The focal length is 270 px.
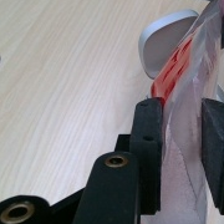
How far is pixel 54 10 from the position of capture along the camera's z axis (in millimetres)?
561

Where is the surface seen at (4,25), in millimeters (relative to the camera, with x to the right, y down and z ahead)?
(-200, -164, 566)

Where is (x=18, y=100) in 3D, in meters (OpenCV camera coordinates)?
(-0.149, -0.019, 0.477)

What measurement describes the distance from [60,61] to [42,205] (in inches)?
17.74

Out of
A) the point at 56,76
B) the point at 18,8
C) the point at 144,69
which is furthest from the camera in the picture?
the point at 18,8

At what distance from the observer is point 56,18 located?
0.55 m

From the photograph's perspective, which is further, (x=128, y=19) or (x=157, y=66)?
(x=128, y=19)

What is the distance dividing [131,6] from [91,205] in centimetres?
51.9

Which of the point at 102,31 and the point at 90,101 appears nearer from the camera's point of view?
the point at 90,101

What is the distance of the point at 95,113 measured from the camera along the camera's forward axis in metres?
0.43

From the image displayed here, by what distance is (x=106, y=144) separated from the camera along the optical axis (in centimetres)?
40.6

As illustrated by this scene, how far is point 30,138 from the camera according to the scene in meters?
0.44

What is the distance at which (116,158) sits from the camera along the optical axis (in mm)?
80

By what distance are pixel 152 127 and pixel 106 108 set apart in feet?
1.13

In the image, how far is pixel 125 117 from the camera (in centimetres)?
42.1

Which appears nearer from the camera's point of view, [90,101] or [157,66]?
[157,66]

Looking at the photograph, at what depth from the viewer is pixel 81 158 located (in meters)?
0.41

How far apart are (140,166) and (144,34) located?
20.2cm

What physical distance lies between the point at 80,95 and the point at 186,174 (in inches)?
14.32

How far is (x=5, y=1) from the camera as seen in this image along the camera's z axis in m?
0.60

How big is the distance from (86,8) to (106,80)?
176 millimetres

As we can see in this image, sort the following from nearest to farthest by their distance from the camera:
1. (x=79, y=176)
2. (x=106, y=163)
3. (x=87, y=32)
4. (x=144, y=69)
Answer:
1. (x=106, y=163)
2. (x=144, y=69)
3. (x=79, y=176)
4. (x=87, y=32)

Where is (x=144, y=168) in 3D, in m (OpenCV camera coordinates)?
(0.010, 0.018, 0.084)
